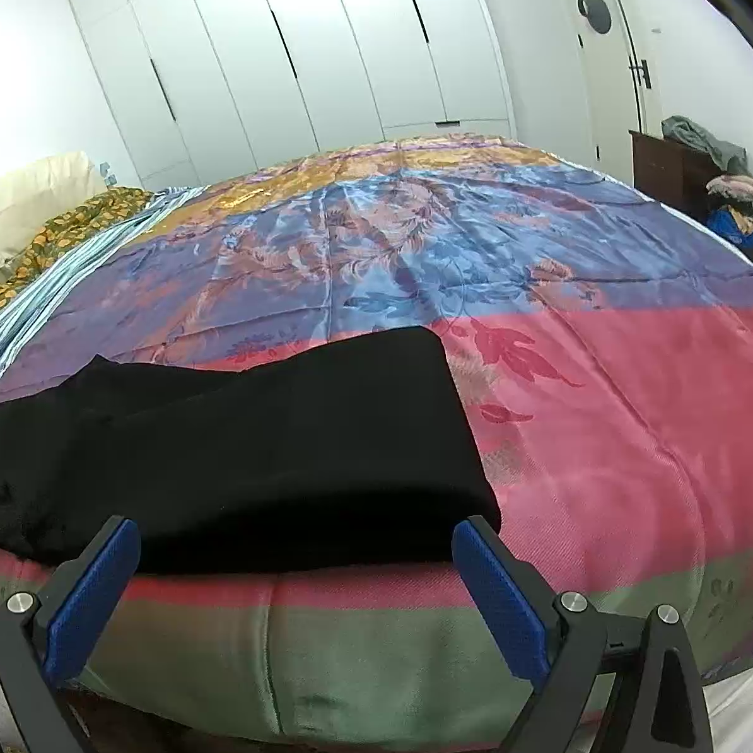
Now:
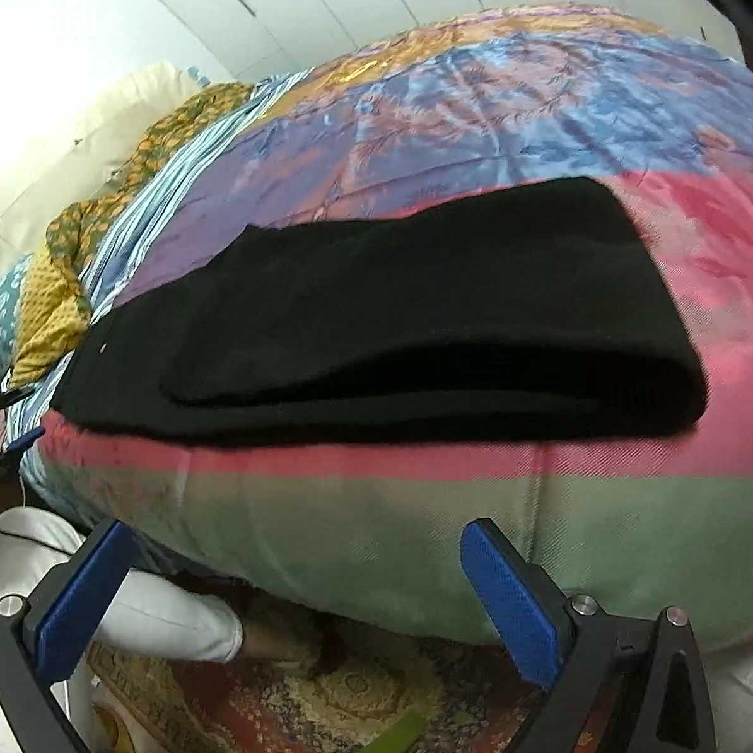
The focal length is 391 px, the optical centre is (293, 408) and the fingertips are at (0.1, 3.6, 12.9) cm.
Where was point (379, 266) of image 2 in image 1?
[189, 417]
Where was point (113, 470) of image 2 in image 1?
out of view
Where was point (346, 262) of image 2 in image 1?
[165, 408]
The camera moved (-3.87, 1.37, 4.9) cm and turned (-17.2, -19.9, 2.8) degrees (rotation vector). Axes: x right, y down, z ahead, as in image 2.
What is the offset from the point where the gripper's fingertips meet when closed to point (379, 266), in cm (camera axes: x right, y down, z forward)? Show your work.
Match in image 1: (189, 417)
Lens distortion: too large to triangulate
Depth ≈ 24.3 cm
Right of the camera ≈ 5.7 cm
Down from the camera ≈ -9.4 cm
From the fingertips = (right, down, depth) − fingertips = (5.7, -9.4, 24.3) − (0.1, 3.6, 12.9) = (5.6, -13.0, 11.4) cm
Between the fingers? no
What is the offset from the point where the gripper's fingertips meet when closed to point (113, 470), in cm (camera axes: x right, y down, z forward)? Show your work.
Match in image 1: out of view, so can't triangulate
Depth ≈ 32.7 cm
Right of the camera ≈ -16.5 cm
Down from the camera ≈ 5.7 cm
From the fingertips = (right, down, depth) − fingertips = (-16.5, 5.7, 32.7) − (0.1, 3.6, 12.9) = (-16.6, 2.1, 19.8) cm
Between the fingers? no
